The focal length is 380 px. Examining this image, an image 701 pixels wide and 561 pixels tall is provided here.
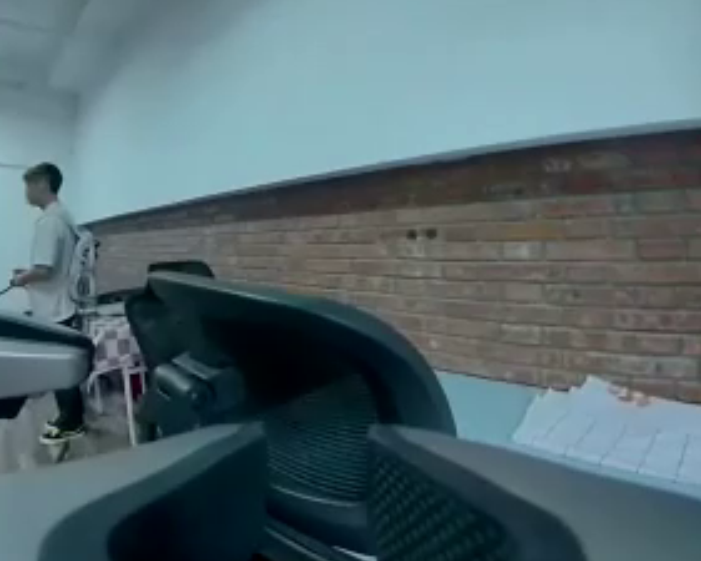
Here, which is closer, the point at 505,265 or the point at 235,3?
the point at 505,265

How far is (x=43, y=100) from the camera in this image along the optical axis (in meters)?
3.172

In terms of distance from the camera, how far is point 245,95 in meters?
1.427

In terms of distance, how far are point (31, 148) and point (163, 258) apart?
2.784 meters

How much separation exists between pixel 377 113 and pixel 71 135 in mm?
4295

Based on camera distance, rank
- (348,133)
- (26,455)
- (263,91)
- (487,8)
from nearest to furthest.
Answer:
(487,8), (348,133), (263,91), (26,455)

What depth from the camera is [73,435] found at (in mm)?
1783

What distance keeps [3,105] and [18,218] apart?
4.175ft

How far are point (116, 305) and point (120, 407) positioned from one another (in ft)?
2.851

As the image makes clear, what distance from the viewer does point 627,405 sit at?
2.484 feet

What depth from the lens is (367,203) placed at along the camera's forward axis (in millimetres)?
1206

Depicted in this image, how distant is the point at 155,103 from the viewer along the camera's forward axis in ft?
6.588

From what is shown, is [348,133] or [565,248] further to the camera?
[348,133]

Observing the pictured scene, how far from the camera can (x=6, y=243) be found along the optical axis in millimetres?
3137

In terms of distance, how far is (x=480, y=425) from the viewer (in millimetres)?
780

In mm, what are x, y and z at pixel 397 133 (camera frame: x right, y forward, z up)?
(138, 1005, 414)

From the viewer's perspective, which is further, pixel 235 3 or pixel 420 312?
pixel 235 3

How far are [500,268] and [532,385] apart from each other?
1.058ft

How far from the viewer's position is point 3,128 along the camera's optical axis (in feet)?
9.572

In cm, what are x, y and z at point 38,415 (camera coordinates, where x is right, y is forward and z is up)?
(-199.6, 196.9, -94.3)

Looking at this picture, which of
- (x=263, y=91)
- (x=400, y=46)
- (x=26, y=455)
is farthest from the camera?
(x=26, y=455)

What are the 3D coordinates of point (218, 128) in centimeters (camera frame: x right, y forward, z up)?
(-61.5, 158.3, 70.0)

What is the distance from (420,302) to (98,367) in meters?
1.448
